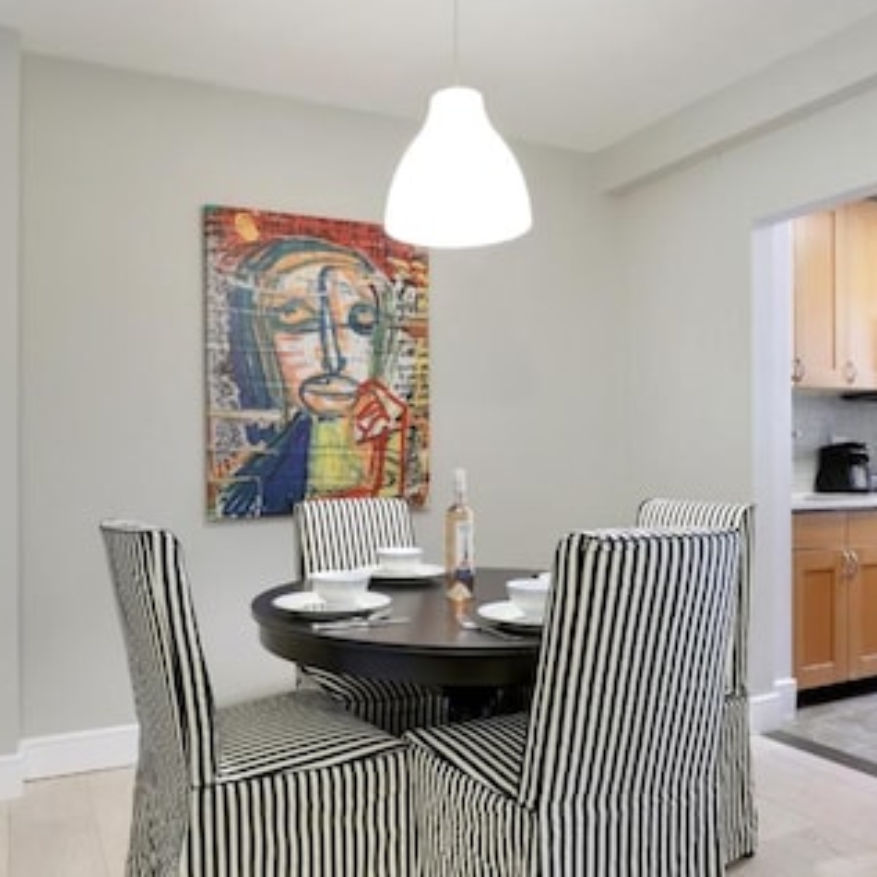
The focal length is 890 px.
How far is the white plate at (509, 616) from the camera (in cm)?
192.7
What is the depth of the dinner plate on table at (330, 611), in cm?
204.3
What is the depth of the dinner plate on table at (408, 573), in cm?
251.4
